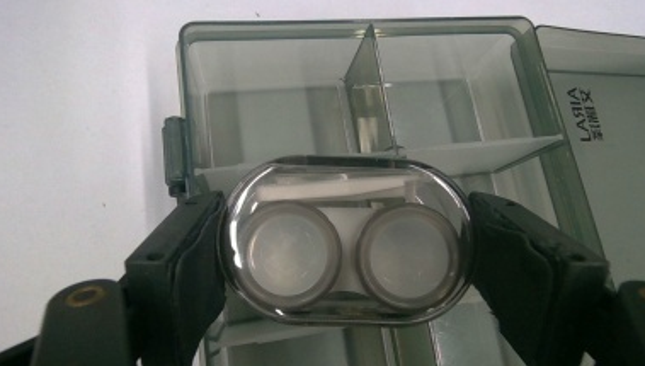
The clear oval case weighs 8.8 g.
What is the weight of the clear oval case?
The clear oval case weighs 8.8 g.

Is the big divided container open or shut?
It is open, with its lid swung out to the right.

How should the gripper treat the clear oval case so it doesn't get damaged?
Hold it gently by its two rounded ends, without squeezing hard enough to crack the clear plastic.

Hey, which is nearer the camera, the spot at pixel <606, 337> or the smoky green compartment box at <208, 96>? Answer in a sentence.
The closer one is the spot at pixel <606, 337>.

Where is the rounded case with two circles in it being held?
Between the black gripper fingers

